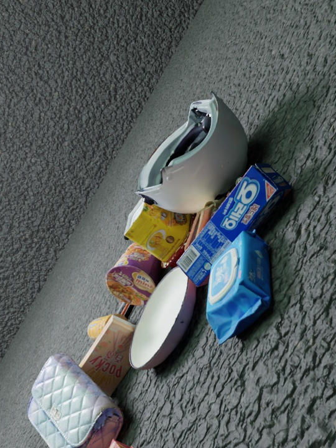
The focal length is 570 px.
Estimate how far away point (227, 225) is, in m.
0.83
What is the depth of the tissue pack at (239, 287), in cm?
77.2
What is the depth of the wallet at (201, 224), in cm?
97.0
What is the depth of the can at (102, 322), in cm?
126.8
